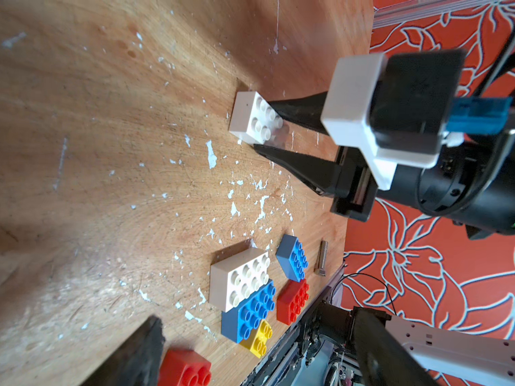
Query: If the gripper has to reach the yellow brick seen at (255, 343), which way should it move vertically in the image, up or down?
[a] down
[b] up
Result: [a] down
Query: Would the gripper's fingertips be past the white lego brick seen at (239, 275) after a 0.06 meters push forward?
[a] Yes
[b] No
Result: [b] No
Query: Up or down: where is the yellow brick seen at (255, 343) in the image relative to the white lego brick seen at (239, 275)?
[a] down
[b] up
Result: [a] down
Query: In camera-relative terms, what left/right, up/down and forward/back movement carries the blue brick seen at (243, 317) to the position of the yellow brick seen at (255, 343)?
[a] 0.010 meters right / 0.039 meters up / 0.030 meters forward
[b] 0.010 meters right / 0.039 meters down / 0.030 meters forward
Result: [b] 0.010 meters right / 0.039 meters down / 0.030 meters forward
